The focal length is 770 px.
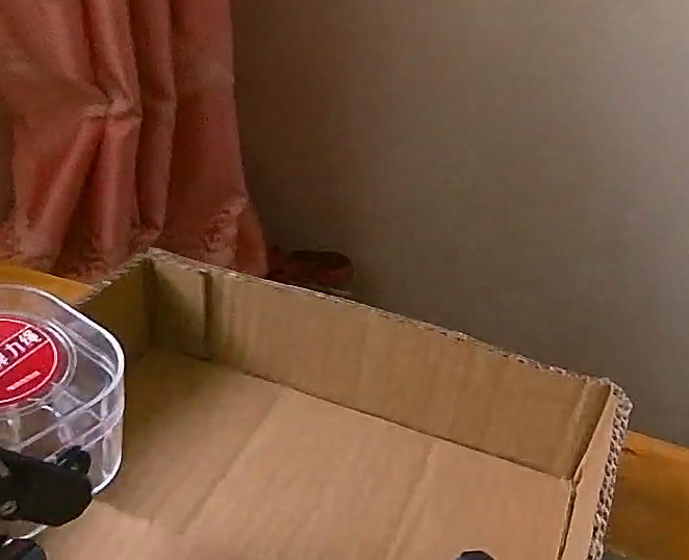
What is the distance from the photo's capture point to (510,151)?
870 mm

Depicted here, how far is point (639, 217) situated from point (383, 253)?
33.5 centimetres

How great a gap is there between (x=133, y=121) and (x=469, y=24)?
0.38 m

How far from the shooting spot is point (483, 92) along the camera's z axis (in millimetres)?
850

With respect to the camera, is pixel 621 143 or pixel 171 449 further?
pixel 621 143

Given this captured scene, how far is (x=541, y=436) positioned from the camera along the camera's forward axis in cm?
35.6

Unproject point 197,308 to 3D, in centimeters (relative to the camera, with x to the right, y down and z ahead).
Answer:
(-7.5, 1.4, 39.3)

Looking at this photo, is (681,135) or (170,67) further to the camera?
(681,135)

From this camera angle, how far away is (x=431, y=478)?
35.8cm

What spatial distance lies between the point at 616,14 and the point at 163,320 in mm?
593

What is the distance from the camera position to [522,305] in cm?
95.9

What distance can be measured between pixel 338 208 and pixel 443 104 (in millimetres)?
209

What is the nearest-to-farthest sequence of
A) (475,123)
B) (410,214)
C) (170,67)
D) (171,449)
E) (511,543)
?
(511,543), (171,449), (170,67), (475,123), (410,214)

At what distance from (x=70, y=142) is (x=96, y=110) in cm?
4.6

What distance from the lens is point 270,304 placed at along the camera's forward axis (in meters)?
0.38

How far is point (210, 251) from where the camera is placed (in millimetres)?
827

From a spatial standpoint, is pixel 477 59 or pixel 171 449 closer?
pixel 171 449

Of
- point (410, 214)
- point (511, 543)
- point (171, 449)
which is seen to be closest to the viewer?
point (511, 543)

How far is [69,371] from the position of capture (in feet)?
0.71

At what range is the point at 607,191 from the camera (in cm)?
84.1

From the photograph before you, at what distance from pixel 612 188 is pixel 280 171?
0.43 metres

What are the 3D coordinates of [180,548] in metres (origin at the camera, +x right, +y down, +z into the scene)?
(-0.067, 0.110, 0.303)

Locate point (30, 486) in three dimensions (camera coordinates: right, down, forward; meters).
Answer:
(-0.076, 0.050, 0.174)
